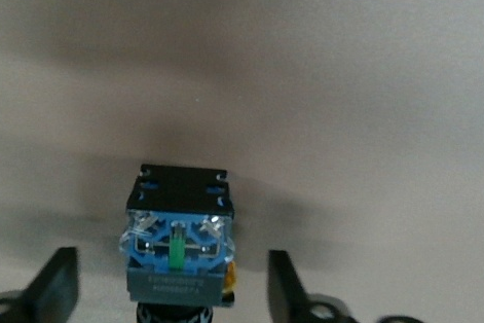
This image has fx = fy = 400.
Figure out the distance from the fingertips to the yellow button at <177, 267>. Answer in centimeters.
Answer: 3.8 cm.
